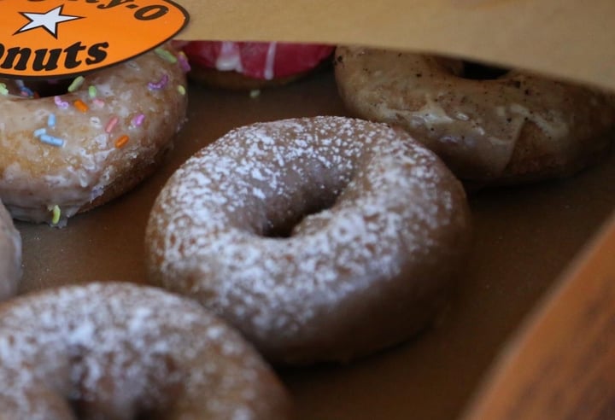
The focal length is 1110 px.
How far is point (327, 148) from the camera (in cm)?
33.7
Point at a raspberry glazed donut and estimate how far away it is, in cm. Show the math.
Location: (313, 235)
Edge pixels: (149, 230), (466, 242)
Size in the image = √((466 - 149)² + (242 - 230)²) = 317 px
Physical size ≈ 8.8 cm
Depth = focal length · physical size / size in the image = 1110 · 8.8 / 317 = 30.8 cm
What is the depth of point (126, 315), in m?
0.281
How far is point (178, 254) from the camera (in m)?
0.309
